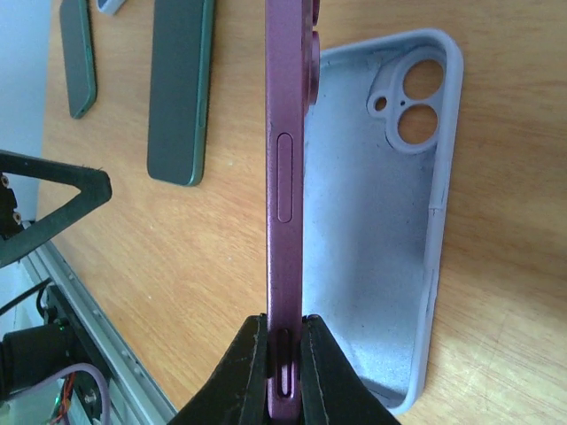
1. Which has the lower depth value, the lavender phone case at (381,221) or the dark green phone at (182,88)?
lavender phone case
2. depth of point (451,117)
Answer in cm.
12.7
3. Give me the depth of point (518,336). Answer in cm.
11.8
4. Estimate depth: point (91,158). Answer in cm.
38.7
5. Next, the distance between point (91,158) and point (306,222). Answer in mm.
315
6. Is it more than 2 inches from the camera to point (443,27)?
yes
